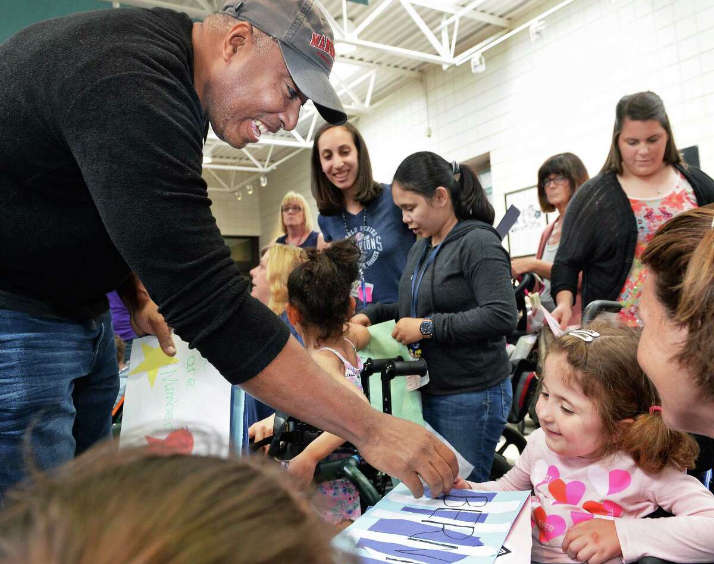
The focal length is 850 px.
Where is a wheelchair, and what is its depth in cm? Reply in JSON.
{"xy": [353, 461], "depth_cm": 202.3}
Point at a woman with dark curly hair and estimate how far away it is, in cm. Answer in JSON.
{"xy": [456, 306], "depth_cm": 241.2}
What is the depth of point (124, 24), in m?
1.597
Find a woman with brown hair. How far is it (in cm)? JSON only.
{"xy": [360, 211], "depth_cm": 302.9}
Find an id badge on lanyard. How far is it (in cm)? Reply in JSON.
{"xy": [415, 293], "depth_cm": 247.9}
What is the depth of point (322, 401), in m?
1.602
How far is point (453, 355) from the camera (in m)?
2.369
